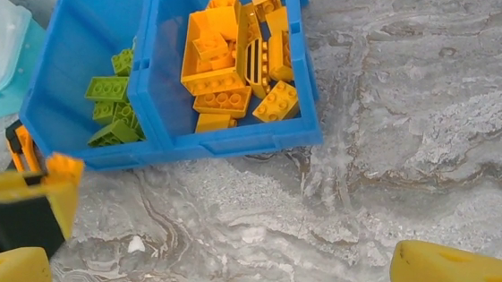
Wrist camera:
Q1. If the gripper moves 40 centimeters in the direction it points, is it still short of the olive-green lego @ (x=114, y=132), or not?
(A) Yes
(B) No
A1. B

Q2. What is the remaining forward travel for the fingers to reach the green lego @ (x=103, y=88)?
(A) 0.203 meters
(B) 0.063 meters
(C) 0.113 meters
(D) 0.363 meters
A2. D

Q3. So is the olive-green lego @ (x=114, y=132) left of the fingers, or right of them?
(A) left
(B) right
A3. A

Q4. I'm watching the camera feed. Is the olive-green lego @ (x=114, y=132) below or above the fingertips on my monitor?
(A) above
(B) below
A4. A

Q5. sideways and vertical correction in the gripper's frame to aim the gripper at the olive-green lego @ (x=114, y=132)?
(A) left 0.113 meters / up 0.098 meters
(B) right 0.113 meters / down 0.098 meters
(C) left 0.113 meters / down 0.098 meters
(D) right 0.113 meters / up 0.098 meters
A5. C

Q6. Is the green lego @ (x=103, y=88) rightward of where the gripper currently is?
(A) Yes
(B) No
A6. B

